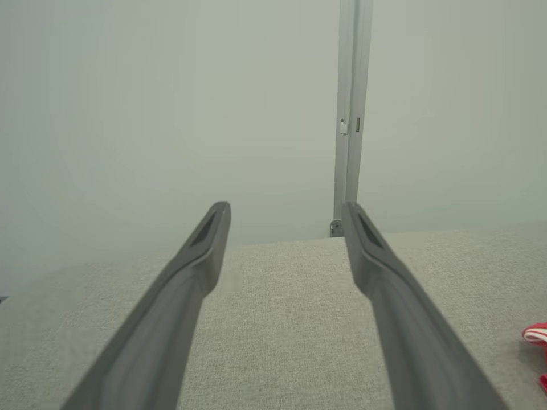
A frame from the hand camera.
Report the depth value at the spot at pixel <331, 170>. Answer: 69.1cm.
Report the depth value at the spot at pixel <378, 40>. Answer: 58.0cm.
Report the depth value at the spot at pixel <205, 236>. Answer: 9.0cm.
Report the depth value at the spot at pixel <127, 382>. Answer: 5.1cm.
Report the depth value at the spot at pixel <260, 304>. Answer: 30.6cm.
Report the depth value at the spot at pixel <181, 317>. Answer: 6.7cm.
